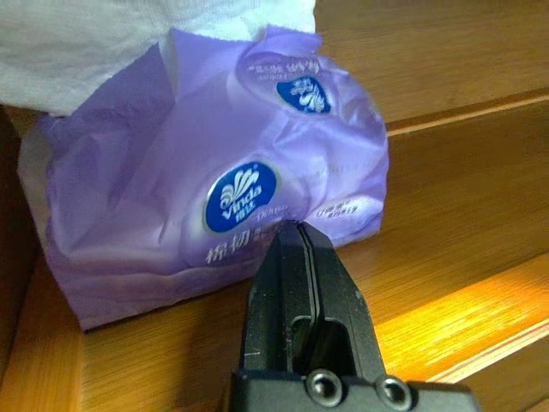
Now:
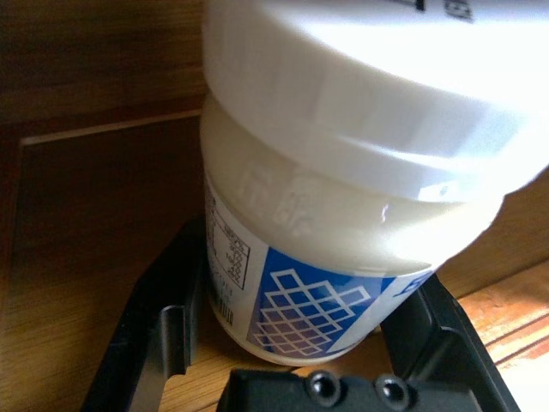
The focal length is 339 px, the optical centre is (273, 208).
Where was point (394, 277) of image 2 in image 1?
out of view
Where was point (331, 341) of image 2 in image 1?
out of view
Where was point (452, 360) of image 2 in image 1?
on the gripper
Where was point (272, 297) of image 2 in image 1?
out of view
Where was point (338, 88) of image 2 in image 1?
out of view
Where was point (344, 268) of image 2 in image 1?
out of view
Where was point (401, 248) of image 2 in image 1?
out of view
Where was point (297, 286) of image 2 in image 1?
out of view
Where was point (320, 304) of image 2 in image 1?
out of view
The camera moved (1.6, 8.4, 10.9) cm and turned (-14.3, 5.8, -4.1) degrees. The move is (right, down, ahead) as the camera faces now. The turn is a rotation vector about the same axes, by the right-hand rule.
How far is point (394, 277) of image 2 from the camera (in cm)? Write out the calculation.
Match in image 1: out of view, so can't triangulate
Depth: about 5.9 cm
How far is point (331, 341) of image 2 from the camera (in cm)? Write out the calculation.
Match in image 1: out of view, so can't triangulate
Depth: about 7.7 cm
